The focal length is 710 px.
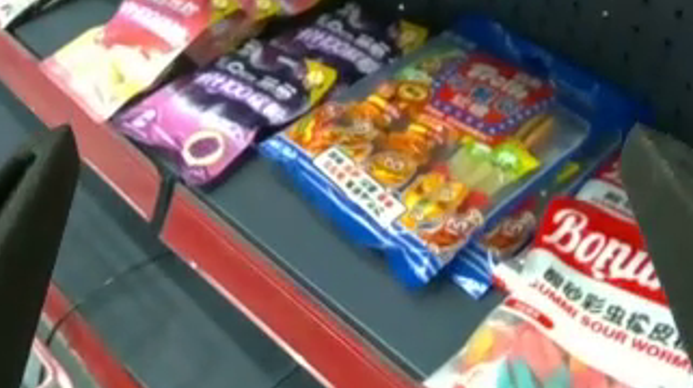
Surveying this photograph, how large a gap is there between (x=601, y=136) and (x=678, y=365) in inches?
7.37

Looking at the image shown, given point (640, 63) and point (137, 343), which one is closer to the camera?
point (640, 63)

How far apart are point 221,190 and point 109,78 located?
0.163 m

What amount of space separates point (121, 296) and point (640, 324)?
2.297ft

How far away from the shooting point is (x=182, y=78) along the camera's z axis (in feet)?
1.899

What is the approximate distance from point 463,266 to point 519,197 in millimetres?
58

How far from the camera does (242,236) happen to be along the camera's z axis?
48.0 cm

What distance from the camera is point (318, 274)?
0.456m

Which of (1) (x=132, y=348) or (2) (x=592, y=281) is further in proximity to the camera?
(1) (x=132, y=348)

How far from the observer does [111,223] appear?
98.4 cm

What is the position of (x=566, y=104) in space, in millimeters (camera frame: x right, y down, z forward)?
(157, -64, 523)

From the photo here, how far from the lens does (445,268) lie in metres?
0.452

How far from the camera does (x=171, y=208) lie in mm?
515

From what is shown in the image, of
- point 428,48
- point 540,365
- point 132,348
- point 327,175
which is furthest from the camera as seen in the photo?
point 132,348

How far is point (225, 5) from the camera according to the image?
60.8cm

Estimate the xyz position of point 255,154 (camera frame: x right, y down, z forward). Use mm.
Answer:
(-66, -29, 521)

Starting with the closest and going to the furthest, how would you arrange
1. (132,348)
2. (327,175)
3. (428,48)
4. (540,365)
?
(540,365)
(327,175)
(428,48)
(132,348)

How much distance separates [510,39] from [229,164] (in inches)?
9.60

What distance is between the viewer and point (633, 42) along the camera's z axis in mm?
526

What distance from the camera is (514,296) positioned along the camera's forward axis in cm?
40.6

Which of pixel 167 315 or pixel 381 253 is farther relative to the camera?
pixel 167 315

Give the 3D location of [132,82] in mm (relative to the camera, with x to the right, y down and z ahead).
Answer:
(-176, -92, 576)

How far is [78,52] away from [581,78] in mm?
416
